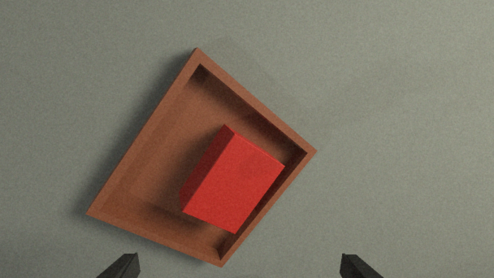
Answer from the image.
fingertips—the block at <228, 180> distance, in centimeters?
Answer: 7.2 cm
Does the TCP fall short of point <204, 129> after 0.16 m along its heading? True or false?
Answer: false
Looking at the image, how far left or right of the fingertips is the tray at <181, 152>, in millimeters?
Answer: left 48 mm
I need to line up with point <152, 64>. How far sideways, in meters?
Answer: left 0.063 m
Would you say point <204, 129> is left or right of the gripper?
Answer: left
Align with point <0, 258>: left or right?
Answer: left
